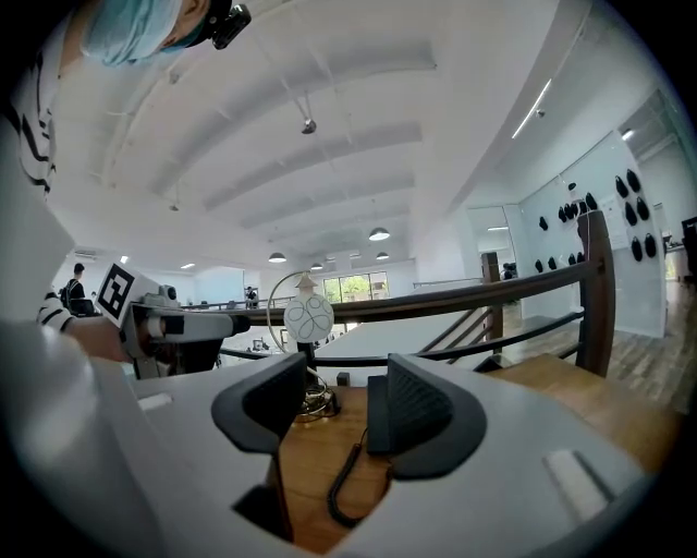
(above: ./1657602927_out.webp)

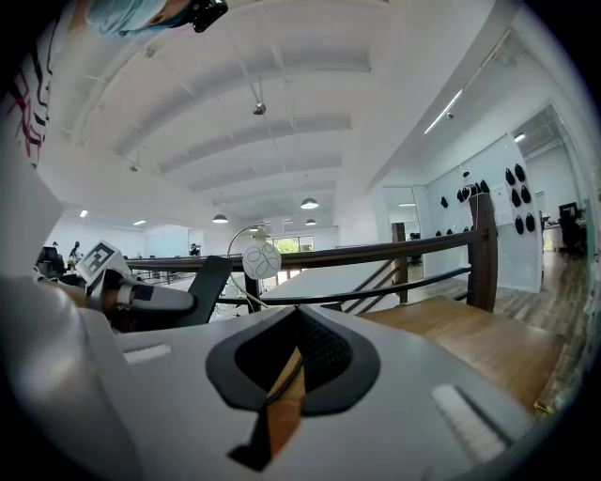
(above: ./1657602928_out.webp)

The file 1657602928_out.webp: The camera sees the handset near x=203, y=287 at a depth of 0.17 meters.
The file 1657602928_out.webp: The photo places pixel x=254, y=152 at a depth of 3.94 meters.
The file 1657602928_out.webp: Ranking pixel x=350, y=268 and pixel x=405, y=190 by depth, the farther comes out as pixel x=405, y=190.
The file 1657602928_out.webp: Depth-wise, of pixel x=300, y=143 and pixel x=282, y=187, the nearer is pixel x=300, y=143.
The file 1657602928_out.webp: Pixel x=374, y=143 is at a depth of 2.33 meters.
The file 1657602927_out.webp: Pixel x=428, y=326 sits 1.97 meters from the camera.
